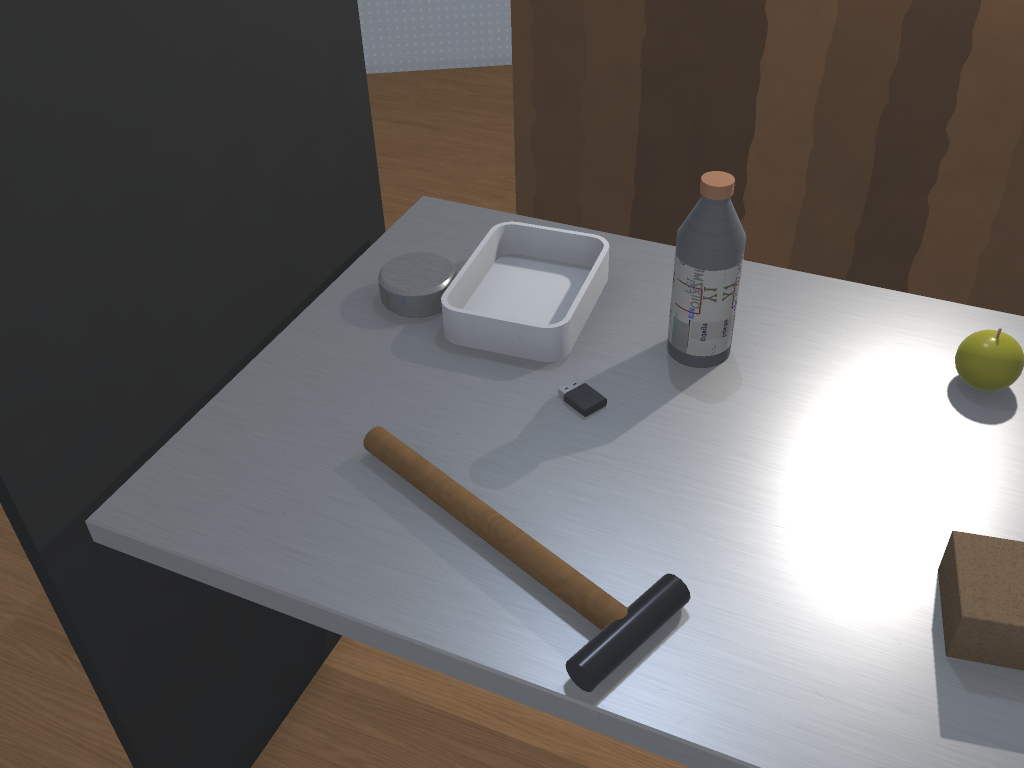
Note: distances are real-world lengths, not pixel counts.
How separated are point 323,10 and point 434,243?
0.29m

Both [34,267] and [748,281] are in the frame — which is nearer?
[34,267]

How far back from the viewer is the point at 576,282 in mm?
1113

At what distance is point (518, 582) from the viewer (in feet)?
2.59

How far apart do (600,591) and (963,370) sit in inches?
17.33

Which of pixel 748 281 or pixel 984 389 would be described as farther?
pixel 748 281

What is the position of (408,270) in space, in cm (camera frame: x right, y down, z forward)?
(-11.2, -12.3, 108.2)

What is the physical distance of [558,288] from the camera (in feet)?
3.62

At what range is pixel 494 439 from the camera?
36.22 inches

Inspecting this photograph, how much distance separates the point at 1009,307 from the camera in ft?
4.51

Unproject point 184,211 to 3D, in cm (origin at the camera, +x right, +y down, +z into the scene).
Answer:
(-32.2, -17.0, 98.1)

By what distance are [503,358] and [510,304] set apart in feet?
0.30

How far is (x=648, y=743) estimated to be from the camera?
2.291 ft

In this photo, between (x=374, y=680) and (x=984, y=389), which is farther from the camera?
(x=374, y=680)

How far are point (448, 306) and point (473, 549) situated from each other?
0.961 ft

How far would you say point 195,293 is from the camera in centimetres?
102.6

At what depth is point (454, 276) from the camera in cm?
107.6

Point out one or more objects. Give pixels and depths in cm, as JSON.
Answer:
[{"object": "can", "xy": [415, 283], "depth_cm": 106.2}, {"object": "bottle", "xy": [706, 276], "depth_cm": 92.5}]
